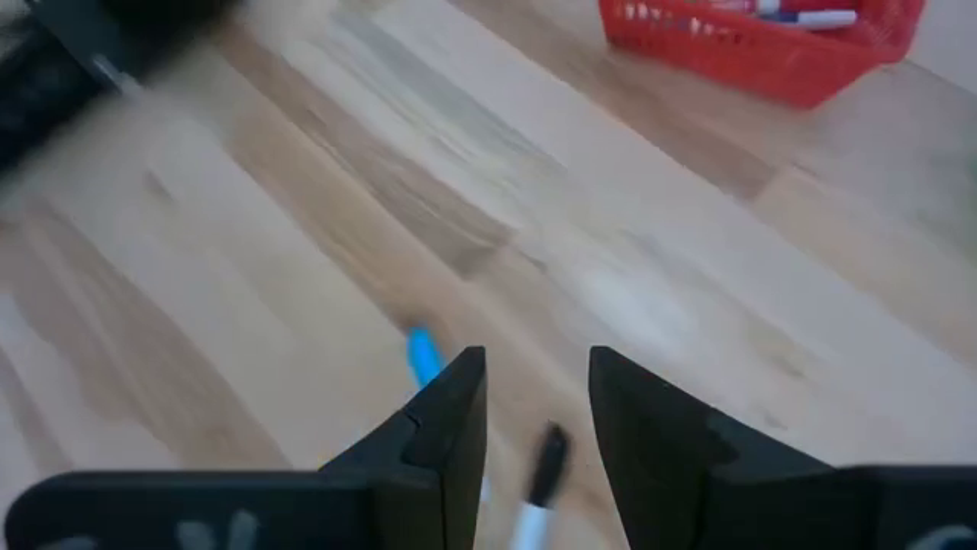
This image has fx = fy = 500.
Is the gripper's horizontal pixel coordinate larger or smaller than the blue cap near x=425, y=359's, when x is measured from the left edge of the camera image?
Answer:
Larger
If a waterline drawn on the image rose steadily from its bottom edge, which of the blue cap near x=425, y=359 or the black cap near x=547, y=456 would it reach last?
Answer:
The blue cap
